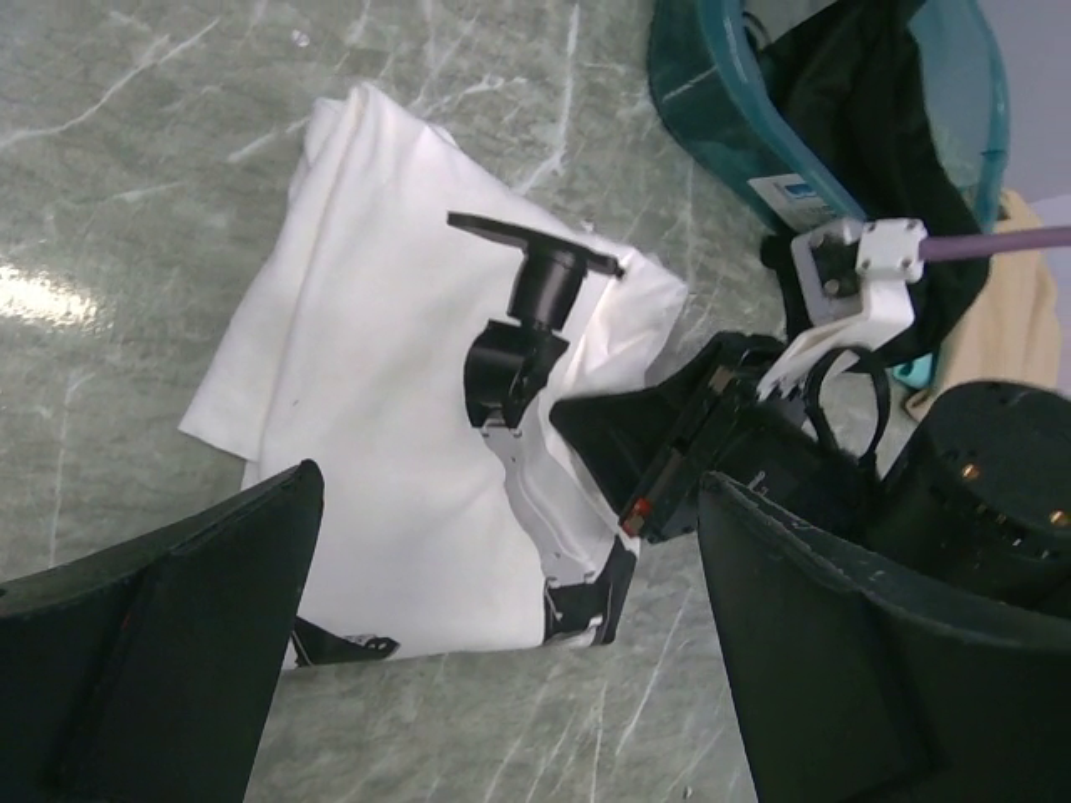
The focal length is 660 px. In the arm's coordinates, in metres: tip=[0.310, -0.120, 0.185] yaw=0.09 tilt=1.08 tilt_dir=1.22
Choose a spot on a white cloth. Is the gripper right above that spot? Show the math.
White cloth: pixel (340, 358)
Where the gripper would land: (294, 460)
Offset right in the image ~ 0.017 m
Offset up in the image ~ 0.043 m
Image right, in the arm's axes = (cos(yaw), sin(yaw)) = (cos(0.09), sin(0.09)) = (0.996, 0.090)
Image up, in the arm's axes = (-sin(yaw), cos(yaw)) = (-0.090, 0.996)
Move = offset right * image right + offset up * image up = 0.017 * (0.996, 0.090) + 0.043 * (-0.090, 0.996) = (0.013, 0.044) m
New position = tip + move = (0.310, -0.120) + (0.013, 0.044) = (0.323, -0.076) m
Distance to move = sqrt(0.013**2 + 0.044**2) = 0.046 m
Lined up (within 0.02 m)? 0.046 >= 0.02, so no
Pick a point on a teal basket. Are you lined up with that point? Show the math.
Teal basket: pixel (708, 91)
Where the gripper would land: (294, 460)
Offset right in the image ~ 0.216 m
Offset up in the image ~ 0.210 m
Image right, in the arm's axes = (cos(yaw), sin(yaw)) = (cos(0.09), sin(0.09)) = (0.996, 0.090)
Image up, in the arm's axes = (-sin(yaw), cos(yaw)) = (-0.090, 0.996)
Move = offset right * image right + offset up * image up = 0.216 * (0.996, 0.090) + 0.210 * (-0.090, 0.996) = (0.196, 0.229) m
New position = tip + move = (0.310, -0.120) + (0.196, 0.229) = (0.506, 0.109) m
Distance to move = sqrt(0.196**2 + 0.229**2) = 0.301 m
Lined up (within 0.02 m)? 0.301 >= 0.02, so no
